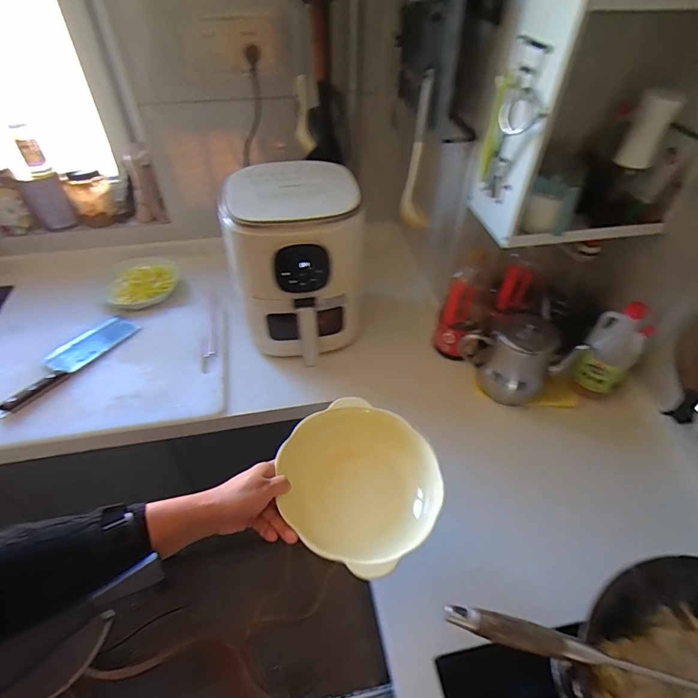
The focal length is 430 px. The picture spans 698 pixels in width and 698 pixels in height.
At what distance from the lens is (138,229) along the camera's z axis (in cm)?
119.0

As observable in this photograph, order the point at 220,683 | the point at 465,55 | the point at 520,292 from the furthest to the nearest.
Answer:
the point at 220,683
the point at 520,292
the point at 465,55

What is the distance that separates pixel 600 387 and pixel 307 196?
677 mm

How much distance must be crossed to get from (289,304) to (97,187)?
66.8 cm

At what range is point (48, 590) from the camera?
0.40m

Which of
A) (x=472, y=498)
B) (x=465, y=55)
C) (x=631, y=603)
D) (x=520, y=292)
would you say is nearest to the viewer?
(x=631, y=603)

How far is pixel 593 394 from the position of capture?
0.86 meters

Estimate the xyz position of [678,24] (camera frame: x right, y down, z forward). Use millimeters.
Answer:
(500, -493, 655)

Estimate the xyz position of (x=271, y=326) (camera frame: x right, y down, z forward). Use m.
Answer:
(-0.158, -0.046, 0.882)

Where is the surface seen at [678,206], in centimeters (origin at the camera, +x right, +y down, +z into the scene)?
(55.6, -24.0, 72.9)

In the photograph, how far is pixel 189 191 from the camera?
1.29 meters

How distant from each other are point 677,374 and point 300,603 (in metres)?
1.18

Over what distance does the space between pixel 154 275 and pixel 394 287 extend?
0.60m

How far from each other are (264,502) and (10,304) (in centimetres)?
93.8

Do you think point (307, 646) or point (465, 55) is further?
point (307, 646)

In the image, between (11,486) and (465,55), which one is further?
(11,486)

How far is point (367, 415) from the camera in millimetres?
615

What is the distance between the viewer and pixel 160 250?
1235mm

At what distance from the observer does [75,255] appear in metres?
1.18

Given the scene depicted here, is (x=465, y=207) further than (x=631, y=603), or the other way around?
(x=465, y=207)

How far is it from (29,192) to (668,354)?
1.42 meters

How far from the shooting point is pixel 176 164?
121.0 cm

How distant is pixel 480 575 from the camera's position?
0.76m
